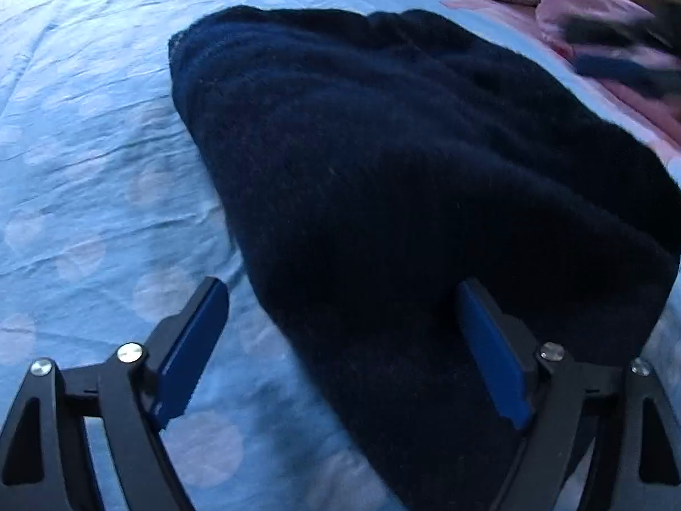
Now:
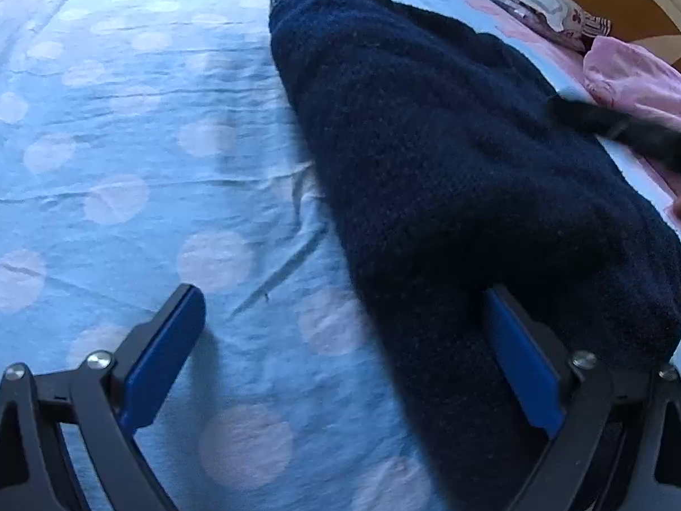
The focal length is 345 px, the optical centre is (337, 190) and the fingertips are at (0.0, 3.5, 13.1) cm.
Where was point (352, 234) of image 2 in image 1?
[254, 254]
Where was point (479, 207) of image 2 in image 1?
[375, 201]
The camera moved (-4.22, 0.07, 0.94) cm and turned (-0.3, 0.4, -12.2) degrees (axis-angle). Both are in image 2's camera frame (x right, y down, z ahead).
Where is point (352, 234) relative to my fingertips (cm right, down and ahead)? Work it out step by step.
Match in image 1: (254, 254)
Lens distortion: small
With the camera's turn undone = (254, 254) rotated by (0.3, -0.4, 12.2) degrees = (240, 233)
Parallax in x = 240 - 352 = -112 px
Pixels from centre = 240 - 337 = -97 px
Depth = (focal length * move right - pixels from centre * move ahead) / parallax = (345 * (-4.22) - (-97) * 0.94) / (-112) = (-1455.9 - (-91.18)) / (-112) = -1364.72 / (-112) = 12.2 cm
Right of the camera = (x - centre x) * depth / focal length = (352 - 337) * 12.2 / 345 = 0.5 cm
Down from the camera = (y - centre y) * depth / focal length = (234 - 190) * 12.2 / 345 = 1.6 cm
From the fingertips = (right, down, depth) - fingertips = (0.5, 1.6, 12.2) - (0.0, 3.5, 13.1) = (0.5, -1.9, -0.9) cm
Between the fingers? no
